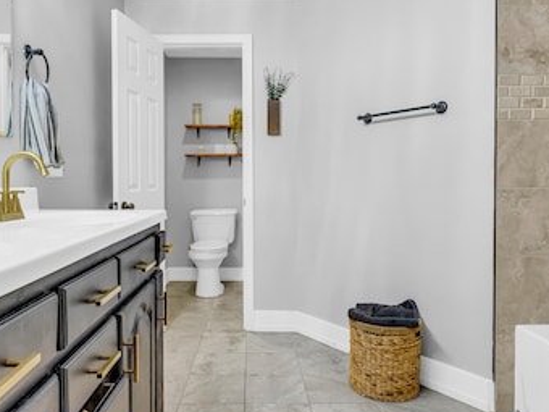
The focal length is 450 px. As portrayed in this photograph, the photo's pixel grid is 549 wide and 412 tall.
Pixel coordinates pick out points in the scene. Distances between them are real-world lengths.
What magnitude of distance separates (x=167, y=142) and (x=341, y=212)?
2.40 metres

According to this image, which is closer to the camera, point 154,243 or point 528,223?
point 154,243

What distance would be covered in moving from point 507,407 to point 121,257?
6.25ft

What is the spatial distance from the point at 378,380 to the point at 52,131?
1.89m

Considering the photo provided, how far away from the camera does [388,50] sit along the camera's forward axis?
2632mm

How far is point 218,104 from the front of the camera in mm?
4685

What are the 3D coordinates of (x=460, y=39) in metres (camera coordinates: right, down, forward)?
(0.89, -0.80, 2.25)

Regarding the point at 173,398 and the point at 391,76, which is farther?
the point at 391,76

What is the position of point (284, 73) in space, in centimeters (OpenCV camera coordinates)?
(6, -93, 319)

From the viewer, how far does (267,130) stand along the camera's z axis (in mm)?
3199

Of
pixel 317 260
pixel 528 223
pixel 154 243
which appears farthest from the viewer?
pixel 317 260

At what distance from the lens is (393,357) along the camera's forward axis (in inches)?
86.5

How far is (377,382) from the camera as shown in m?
2.21

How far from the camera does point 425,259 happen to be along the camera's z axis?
2.44 meters

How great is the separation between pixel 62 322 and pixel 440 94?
2.12 meters

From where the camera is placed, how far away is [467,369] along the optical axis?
2.23 metres

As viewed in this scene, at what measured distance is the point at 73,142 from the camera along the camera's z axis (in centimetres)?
238

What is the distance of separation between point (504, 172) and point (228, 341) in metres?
1.93

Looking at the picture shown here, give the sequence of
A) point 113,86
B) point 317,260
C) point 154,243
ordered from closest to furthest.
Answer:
point 154,243
point 113,86
point 317,260

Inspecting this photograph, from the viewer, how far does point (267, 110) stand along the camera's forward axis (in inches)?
126

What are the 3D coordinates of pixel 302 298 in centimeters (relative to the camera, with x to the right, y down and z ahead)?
(19, 65, 320)

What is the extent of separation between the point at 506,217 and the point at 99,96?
7.64 ft

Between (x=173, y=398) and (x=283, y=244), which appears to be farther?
(x=283, y=244)
